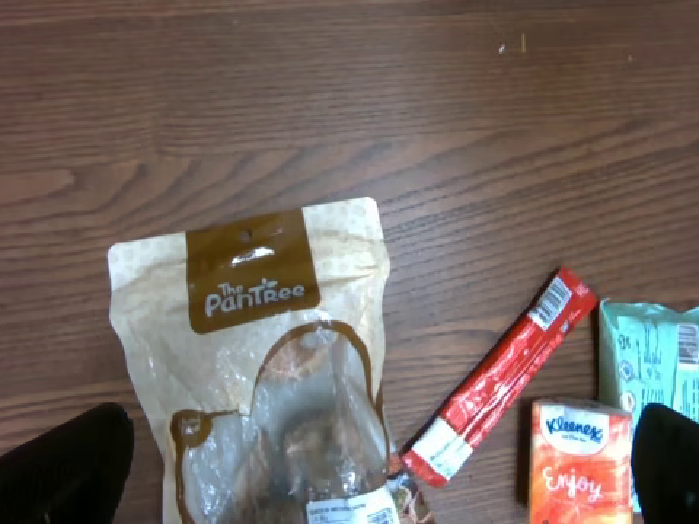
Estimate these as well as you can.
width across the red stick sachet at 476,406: 30 millimetres
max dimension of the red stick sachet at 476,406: 156 millimetres
